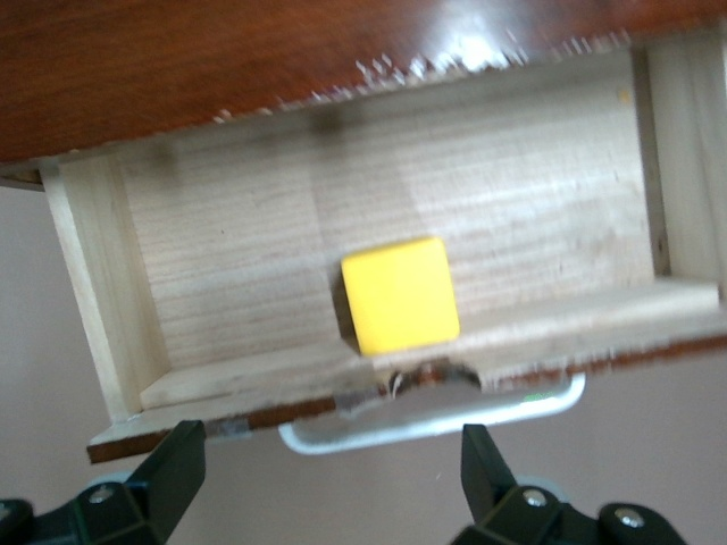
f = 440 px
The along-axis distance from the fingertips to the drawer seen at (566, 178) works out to 96 millimetres.
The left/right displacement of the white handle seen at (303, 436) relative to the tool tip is 23 millimetres left.
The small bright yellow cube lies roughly 74 millimetres from the fingertips.
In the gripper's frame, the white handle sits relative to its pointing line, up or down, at 38 millimetres down.
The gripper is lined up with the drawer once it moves 125 millimetres right and 103 millimetres up.
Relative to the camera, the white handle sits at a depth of 240 millimetres.
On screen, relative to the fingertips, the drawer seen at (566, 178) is higher.
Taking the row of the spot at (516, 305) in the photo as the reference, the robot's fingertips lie below it.
